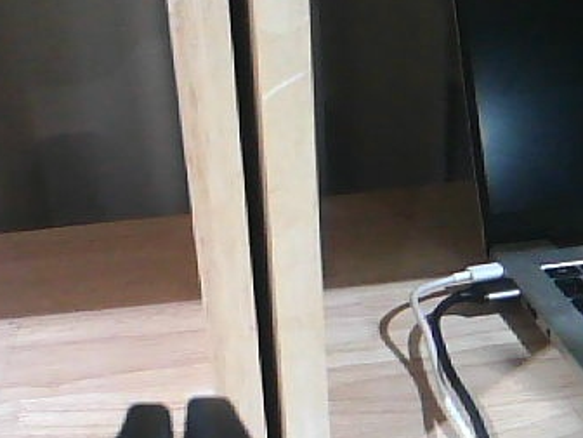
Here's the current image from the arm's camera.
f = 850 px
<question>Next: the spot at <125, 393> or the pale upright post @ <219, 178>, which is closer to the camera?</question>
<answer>The pale upright post @ <219, 178> sits closer.</answer>
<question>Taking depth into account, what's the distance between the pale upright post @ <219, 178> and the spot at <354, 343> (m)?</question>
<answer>~0.194 metres</answer>
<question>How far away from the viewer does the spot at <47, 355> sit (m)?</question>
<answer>I'd say 0.449 metres.</answer>
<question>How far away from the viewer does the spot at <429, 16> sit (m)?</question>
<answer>0.643 metres or so.</answer>
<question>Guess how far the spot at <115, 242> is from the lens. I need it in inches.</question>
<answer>Maybe 22.8 inches.</answer>
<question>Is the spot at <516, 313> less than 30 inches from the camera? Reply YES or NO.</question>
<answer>YES</answer>
